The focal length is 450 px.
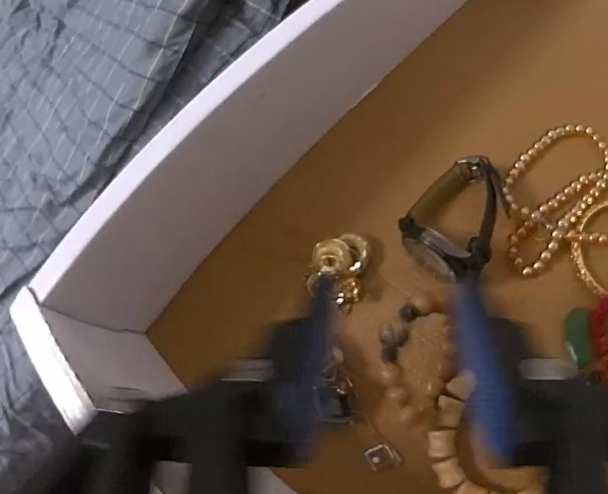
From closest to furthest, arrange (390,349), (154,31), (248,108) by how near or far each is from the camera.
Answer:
1. (248,108)
2. (390,349)
3. (154,31)

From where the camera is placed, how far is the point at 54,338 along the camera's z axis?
0.176 m

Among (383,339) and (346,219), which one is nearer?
(383,339)

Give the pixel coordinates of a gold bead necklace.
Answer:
[564, 192]

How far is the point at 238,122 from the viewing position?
215 millimetres

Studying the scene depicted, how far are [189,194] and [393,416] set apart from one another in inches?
6.16

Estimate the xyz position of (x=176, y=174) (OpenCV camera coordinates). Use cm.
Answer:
(-6.2, -3.2, 20.6)

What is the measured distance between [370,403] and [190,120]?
16.9 cm

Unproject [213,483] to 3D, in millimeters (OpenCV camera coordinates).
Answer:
(-15, 36, 61)

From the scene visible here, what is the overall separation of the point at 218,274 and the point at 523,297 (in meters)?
0.179

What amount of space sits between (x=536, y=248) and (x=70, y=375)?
248 mm

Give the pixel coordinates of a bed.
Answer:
(0, 127)

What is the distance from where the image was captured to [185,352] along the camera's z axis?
263 millimetres

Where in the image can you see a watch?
(456, 228)

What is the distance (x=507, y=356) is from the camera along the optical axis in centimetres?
7.9

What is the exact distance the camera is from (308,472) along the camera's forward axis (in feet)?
0.746

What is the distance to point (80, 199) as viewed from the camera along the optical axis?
668 millimetres

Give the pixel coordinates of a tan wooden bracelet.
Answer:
(442, 444)

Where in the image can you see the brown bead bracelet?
(401,333)

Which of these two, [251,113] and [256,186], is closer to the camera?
[251,113]

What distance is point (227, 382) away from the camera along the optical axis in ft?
0.278

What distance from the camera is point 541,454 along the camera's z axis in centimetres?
6.3
